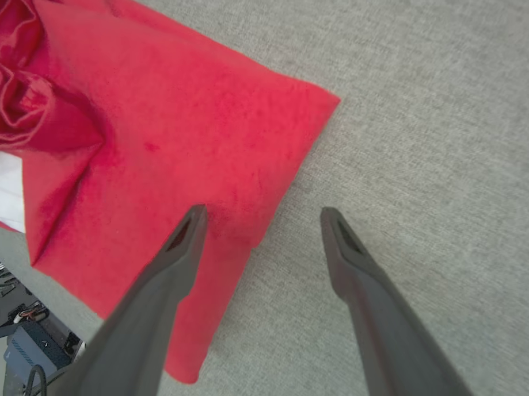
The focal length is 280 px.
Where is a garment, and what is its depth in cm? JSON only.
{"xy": [67, 102], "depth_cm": 12.5}
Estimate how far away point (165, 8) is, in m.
0.16
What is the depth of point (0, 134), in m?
0.13
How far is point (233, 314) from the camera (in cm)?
15.2
